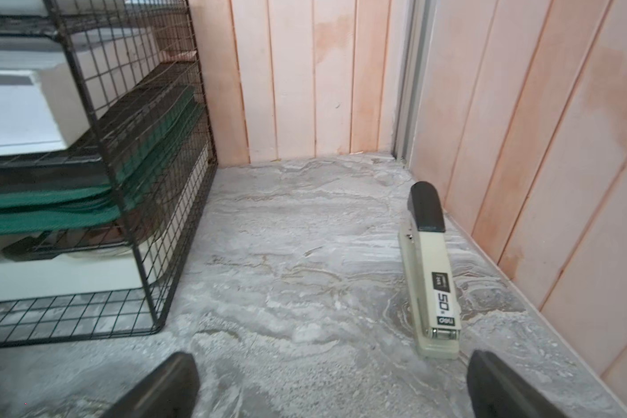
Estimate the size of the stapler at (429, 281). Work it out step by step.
Actual size ≈ 15.3 cm
Edges: (413, 184), (443, 358)
Apparent size = √((443 − 413)² + (358 − 184)²) = 177 px
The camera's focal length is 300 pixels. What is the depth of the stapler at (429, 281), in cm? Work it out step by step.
Distance from the camera = focal length × actual size / apparent size = 300 × 15.3 / 177 = 25.9 cm
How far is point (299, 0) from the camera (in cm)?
43.8
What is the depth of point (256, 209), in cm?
40.5
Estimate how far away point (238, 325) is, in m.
0.260
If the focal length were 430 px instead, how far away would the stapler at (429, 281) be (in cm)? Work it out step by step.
Distance from the camera = focal length × actual size / apparent size = 430 × 15.3 / 177 = 37.2 cm
